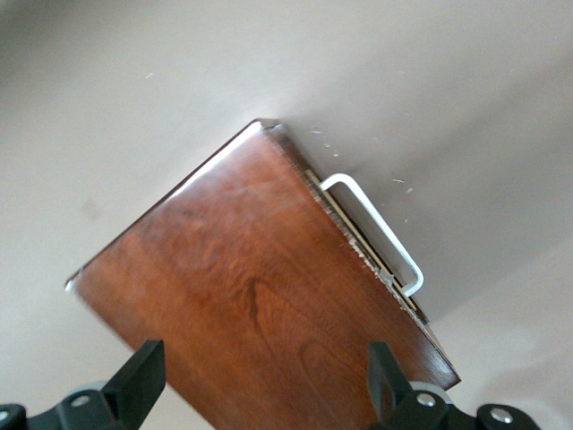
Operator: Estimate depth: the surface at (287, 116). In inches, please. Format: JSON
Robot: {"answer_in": 20}
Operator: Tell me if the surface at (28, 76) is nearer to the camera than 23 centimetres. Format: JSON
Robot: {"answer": false}
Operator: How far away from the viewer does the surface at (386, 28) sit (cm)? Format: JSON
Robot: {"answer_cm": 46}
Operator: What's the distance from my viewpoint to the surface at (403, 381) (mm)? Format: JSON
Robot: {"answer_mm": 116}
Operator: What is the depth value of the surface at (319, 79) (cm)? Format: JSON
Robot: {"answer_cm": 48}
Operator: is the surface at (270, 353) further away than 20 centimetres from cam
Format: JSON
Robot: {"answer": true}
